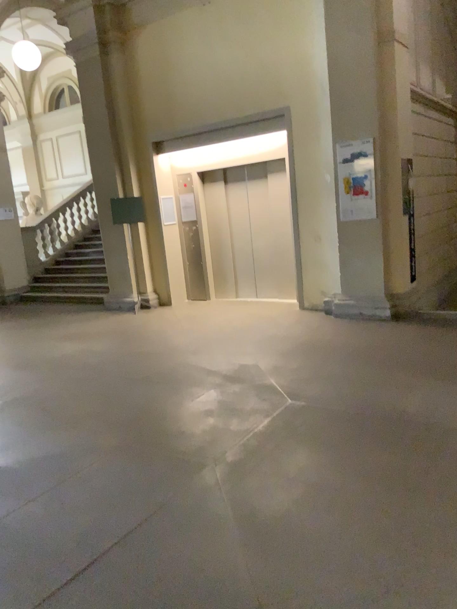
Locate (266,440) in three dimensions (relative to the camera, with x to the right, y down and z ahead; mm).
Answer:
(250, 910, 3240)

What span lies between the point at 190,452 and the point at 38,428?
1359 mm

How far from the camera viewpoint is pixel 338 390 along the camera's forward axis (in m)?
3.96

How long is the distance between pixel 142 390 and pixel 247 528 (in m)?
2.20

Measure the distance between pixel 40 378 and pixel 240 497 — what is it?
301cm

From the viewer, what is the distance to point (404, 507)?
242 cm

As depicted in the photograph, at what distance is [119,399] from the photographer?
166 inches

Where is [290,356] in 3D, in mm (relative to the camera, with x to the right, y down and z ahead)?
(607, 569, 4887)

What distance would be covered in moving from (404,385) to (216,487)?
1.87 meters

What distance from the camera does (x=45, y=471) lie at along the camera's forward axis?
3.14 m

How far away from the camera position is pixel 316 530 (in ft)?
7.58

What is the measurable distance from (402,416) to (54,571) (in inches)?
90.0

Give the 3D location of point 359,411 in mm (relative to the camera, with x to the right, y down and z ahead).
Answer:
(918, 792, 3527)

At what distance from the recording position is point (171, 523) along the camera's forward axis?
2.47 m

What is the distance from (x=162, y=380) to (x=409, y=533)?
275cm

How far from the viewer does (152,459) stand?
314 centimetres

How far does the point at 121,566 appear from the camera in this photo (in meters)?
2.20

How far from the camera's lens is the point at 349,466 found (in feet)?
9.27
